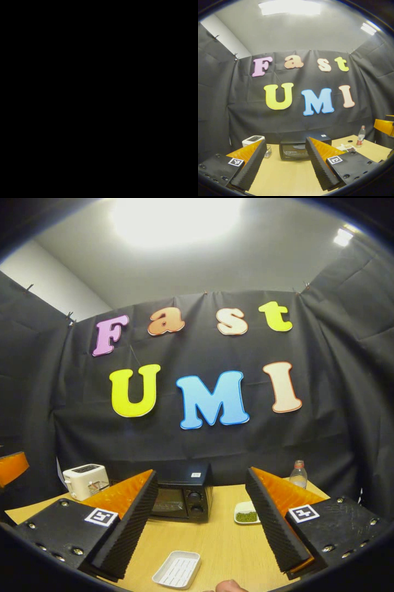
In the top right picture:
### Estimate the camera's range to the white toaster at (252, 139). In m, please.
0.586 m

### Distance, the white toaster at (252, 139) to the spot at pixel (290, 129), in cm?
44.5 cm

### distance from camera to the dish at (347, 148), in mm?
543 mm

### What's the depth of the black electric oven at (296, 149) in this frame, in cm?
50.1 cm

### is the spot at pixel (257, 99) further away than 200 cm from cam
no

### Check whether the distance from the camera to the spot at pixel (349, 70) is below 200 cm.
yes

